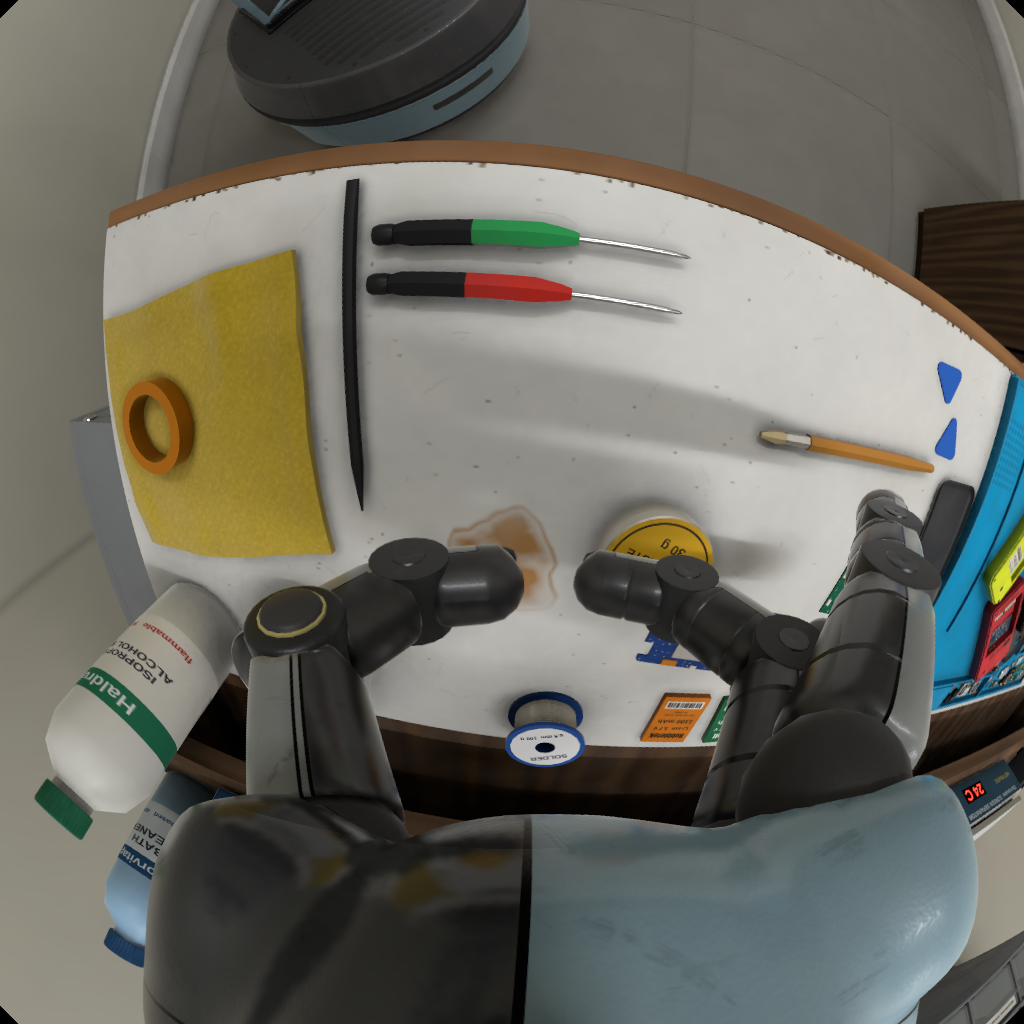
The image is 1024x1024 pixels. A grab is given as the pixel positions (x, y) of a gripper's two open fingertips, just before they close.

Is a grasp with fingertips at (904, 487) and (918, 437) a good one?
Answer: No

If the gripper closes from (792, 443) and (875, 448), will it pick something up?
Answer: No

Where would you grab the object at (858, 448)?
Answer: [[851, 478], [865, 423]]

